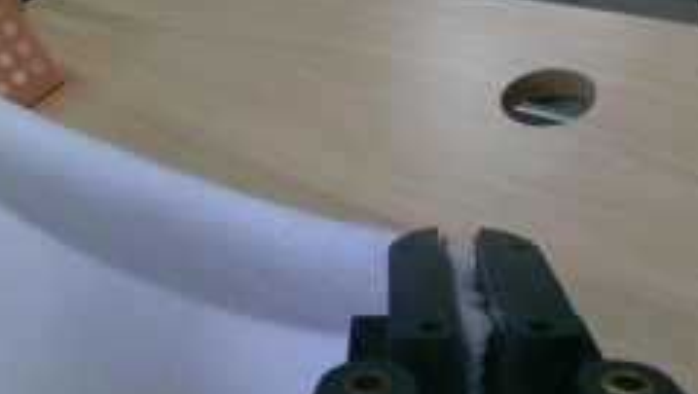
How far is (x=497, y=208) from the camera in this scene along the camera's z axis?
282 millimetres

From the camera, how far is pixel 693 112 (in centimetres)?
29.0

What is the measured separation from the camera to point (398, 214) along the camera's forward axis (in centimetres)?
29.7

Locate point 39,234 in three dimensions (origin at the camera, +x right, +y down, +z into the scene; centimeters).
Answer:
(-9.5, 1.2, 20.3)

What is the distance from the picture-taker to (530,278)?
8.9 cm

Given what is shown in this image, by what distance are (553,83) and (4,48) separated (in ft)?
1.230

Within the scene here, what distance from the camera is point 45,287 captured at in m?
0.191

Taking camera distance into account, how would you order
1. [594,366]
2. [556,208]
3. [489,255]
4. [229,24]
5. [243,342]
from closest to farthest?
[594,366] < [489,255] < [243,342] < [556,208] < [229,24]

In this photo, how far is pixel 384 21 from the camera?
0.433 meters

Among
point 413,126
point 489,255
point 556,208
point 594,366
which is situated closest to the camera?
point 594,366

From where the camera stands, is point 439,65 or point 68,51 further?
point 68,51

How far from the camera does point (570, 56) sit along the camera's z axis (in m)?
0.348

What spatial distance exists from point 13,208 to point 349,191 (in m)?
0.152

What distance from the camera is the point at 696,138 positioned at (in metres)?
0.277

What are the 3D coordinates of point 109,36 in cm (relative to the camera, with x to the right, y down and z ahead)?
(-19.1, -12.8, 53.8)

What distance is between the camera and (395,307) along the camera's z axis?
0.082 m

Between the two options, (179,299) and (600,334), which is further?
(600,334)

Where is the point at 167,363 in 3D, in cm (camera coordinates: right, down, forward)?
(-4.6, 4.3, 16.5)

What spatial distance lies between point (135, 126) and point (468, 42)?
0.217 metres

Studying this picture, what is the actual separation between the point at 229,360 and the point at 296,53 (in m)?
0.308

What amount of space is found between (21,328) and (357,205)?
0.161 meters

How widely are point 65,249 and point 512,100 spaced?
24.0 cm
